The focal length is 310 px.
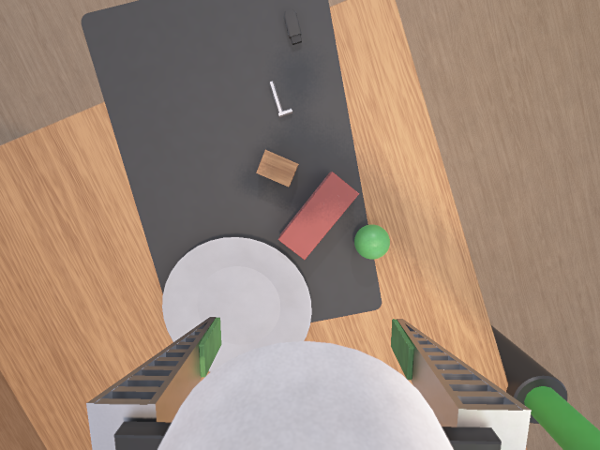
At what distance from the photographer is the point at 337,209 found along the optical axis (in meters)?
0.438

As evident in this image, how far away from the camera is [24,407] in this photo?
544 millimetres

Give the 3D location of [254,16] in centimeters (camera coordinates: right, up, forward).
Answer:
(-6.4, 29.4, 43.2)

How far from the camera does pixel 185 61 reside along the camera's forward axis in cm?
44.3

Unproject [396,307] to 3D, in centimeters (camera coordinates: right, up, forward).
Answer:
(15.8, -13.6, 50.4)

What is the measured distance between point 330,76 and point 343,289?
1.068 ft

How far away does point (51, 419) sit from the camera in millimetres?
547

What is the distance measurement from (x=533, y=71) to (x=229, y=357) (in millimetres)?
1393

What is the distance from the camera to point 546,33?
1.102 m

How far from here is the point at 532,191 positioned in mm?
1198

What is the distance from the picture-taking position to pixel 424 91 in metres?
1.140

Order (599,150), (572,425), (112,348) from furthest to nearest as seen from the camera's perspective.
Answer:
1. (599,150)
2. (112,348)
3. (572,425)

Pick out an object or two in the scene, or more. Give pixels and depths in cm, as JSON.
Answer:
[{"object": "hex key", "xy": [277, 101], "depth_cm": 44.5}, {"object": "block", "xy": [277, 168], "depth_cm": 43.8}, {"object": "ball", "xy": [372, 242], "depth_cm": 43.3}, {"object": "plate", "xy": [238, 294], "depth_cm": 49.8}]

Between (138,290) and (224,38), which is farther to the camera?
(138,290)

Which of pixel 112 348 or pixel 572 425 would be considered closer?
pixel 572 425

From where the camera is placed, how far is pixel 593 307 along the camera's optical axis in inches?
50.21

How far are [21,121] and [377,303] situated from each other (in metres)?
1.470

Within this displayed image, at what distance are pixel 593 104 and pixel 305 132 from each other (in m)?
1.320
